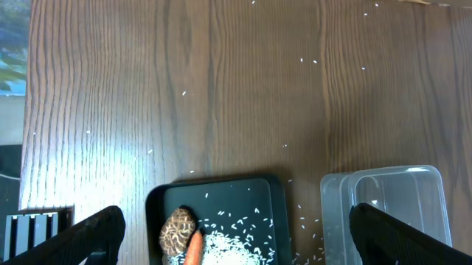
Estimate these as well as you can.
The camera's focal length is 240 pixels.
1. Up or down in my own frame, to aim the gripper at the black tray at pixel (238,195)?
Down.
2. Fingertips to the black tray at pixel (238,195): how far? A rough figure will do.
28 centimeters.
